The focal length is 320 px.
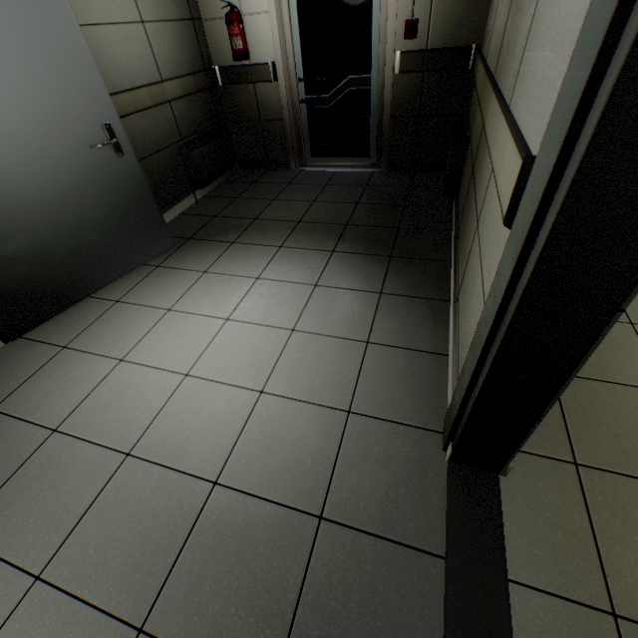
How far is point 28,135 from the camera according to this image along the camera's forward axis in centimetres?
198

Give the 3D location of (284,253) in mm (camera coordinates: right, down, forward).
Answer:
(-307, -584, 2852)

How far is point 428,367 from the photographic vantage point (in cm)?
181

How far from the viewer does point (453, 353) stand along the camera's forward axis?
1745 mm

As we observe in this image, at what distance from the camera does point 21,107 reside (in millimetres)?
1916

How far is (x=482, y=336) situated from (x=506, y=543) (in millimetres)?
830

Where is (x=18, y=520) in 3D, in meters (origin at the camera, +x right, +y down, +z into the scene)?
(-1.32, 0.89, 1.40)

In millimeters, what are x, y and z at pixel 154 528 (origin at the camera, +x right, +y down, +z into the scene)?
(-689, 876, 1332)

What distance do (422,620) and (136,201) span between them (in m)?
3.14

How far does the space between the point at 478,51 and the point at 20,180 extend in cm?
360

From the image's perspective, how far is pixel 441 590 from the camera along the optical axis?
3.66 feet

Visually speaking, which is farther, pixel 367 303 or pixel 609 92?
pixel 367 303

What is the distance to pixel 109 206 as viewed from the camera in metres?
2.49

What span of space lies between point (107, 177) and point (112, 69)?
1134 mm

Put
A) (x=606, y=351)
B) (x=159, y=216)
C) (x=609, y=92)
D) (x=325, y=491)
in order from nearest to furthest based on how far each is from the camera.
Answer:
(x=609, y=92) < (x=325, y=491) < (x=606, y=351) < (x=159, y=216)

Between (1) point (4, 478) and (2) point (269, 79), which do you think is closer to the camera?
(1) point (4, 478)

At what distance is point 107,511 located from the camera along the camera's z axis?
1.40 metres

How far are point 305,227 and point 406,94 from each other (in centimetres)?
195

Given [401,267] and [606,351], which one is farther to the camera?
[401,267]

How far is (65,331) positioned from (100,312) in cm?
25

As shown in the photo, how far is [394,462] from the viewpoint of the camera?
57.0 inches

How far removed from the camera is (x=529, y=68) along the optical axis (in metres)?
1.08

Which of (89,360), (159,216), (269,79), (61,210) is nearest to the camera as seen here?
(89,360)
